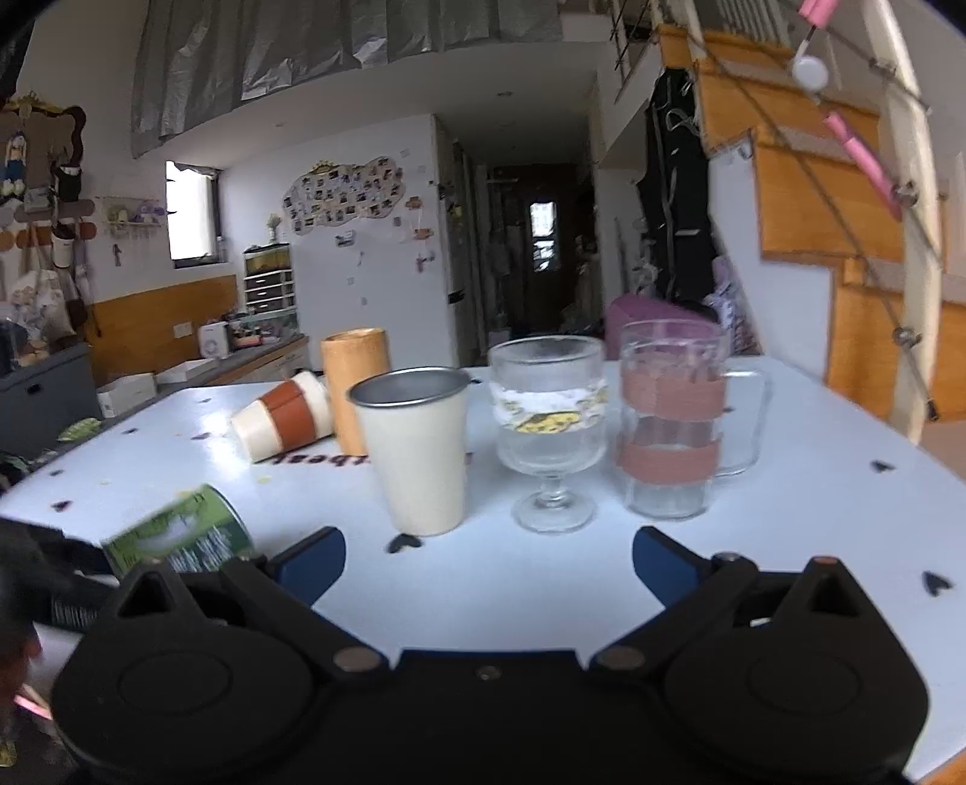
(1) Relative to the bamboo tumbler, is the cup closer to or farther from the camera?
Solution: closer
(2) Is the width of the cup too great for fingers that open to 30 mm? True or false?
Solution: true
